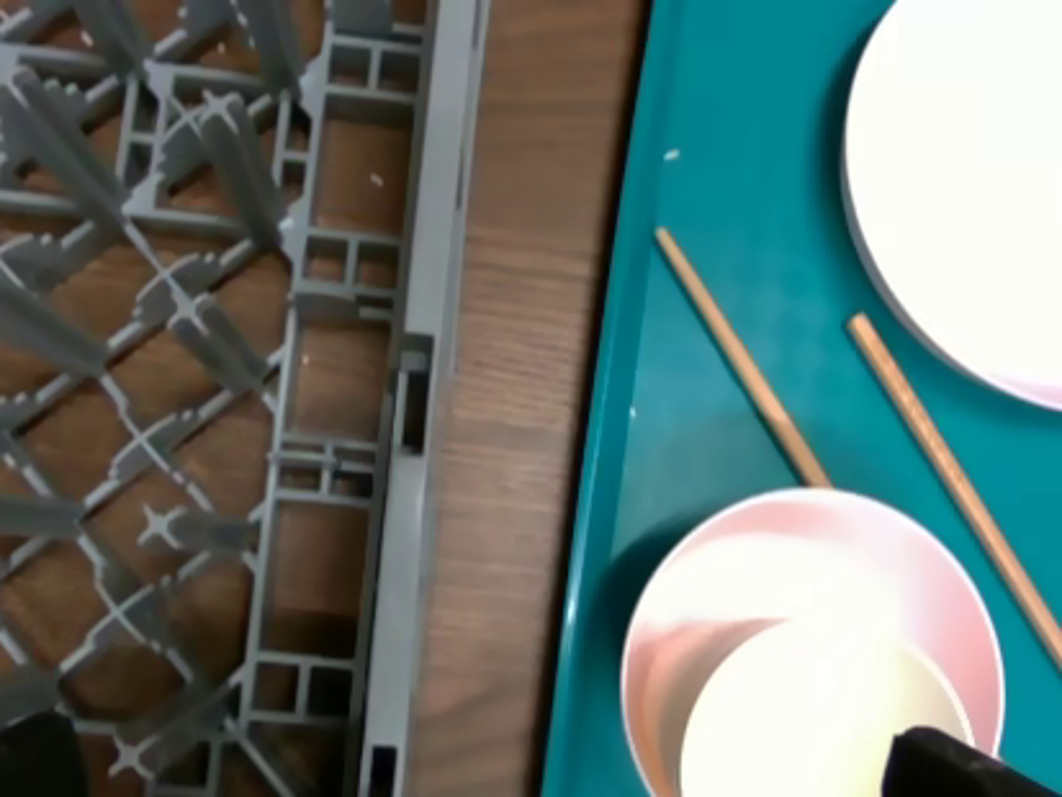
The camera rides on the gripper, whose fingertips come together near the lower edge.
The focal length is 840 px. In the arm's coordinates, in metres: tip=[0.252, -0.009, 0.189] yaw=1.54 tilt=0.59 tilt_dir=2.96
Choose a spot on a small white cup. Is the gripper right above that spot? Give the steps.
Small white cup: pixel (816, 772)
Going straight down, the gripper lands at: (428, 634)
Error right in the picture ≈ 0.097 m
Error up in the picture ≈ -0.028 m
Picture right, in the arm's axes = (cos(yaw), sin(yaw)) = (cos(1.54), sin(1.54)) = (0.031, 1.000)
Picture up, in the arm's axes = (-sin(yaw), cos(yaw)) = (-1.000, 0.031)
Move = error right * picture right + error up * picture up = 0.097 * (0.031, 1.000) + (-0.028) * (-1.000, 0.031) = (0.031, 0.096) m
Target = tip + move = (0.252, -0.009) + (0.031, 0.096) = (0.283, 0.087) m
Distance to move = sqrt(0.031^2 + 0.096^2) = 0.101 m
Lined up (within 0.02 m)? 0.101 >= 0.02, so no
